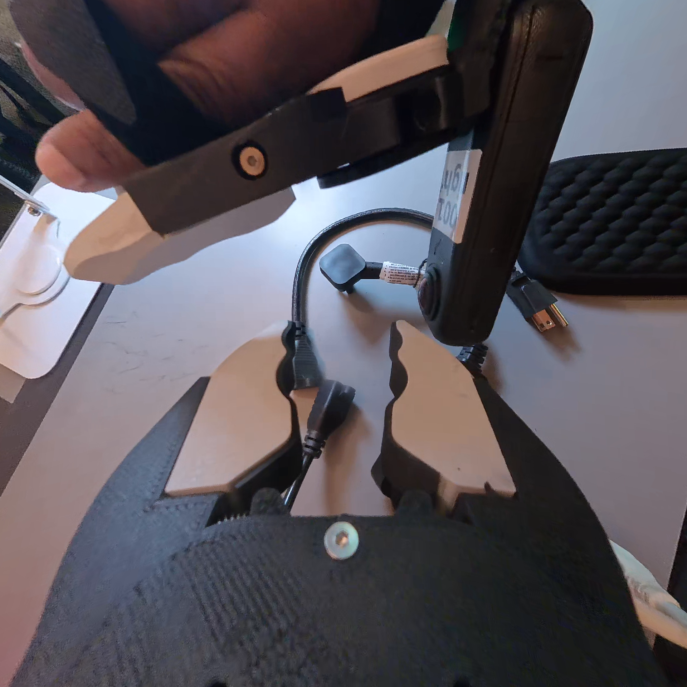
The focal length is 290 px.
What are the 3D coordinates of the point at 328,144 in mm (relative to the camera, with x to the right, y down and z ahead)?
(-4, -49, 71)

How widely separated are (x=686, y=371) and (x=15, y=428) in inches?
25.10

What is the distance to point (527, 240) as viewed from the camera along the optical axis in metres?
0.255

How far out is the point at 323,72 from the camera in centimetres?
8.0

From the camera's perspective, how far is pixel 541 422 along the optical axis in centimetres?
23.7

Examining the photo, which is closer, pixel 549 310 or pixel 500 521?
pixel 500 521

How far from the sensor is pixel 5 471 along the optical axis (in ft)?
1.002

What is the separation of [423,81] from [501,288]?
0.252 feet

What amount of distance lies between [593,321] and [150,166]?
1.033ft

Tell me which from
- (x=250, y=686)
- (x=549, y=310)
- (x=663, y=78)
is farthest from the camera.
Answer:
(x=663, y=78)

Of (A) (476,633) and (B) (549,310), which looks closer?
(A) (476,633)

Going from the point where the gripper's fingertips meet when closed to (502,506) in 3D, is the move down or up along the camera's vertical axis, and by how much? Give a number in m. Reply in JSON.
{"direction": "down", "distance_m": 0.043}

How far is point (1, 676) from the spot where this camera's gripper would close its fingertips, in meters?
0.457

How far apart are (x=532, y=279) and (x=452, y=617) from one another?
0.869 feet

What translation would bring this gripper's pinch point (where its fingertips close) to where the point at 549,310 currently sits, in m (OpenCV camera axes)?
(0.175, -0.018, 0.100)

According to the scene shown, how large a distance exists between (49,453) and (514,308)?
0.485 meters

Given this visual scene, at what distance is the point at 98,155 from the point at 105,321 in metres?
0.323

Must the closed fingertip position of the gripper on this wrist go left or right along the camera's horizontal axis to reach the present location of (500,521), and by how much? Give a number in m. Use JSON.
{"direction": "right", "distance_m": 0.031}

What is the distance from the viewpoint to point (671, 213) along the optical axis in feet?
0.765

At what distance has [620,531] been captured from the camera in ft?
0.702

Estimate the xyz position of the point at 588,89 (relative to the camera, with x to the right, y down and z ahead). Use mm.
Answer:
(244, -252, 287)

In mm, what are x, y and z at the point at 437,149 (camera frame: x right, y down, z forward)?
(98, -203, 302)

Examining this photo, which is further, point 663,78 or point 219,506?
point 663,78

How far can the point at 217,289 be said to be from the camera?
31.0 centimetres

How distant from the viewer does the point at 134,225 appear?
0.077 metres

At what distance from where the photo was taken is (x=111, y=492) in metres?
0.060

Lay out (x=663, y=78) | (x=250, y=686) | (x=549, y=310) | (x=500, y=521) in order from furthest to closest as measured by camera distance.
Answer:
(x=663, y=78) > (x=549, y=310) > (x=500, y=521) > (x=250, y=686)
